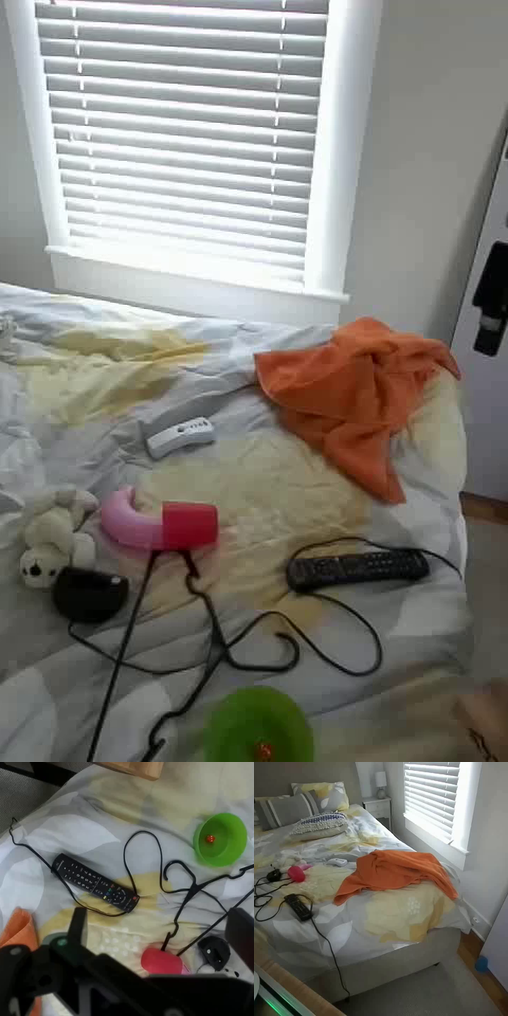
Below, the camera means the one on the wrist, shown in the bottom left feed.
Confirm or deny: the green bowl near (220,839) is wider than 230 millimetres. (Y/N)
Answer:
N
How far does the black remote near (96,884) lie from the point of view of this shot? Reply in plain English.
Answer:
Somewhere near 576 millimetres.
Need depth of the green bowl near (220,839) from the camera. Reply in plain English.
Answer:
The green bowl near (220,839) sits about 617 millimetres away.
